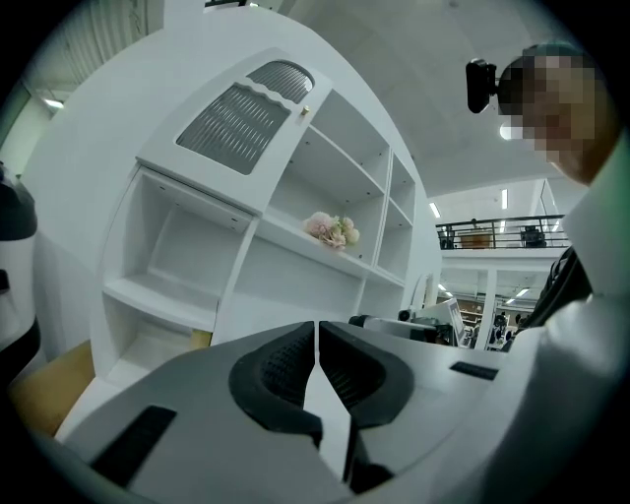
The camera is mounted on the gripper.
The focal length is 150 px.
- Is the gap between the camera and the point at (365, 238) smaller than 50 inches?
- Yes.
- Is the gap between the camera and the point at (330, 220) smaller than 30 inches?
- Yes.
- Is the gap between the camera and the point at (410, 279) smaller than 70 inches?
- Yes.
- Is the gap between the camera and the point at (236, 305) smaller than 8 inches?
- No.
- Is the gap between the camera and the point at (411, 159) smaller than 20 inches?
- No.
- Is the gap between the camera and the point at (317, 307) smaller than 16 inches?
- No.
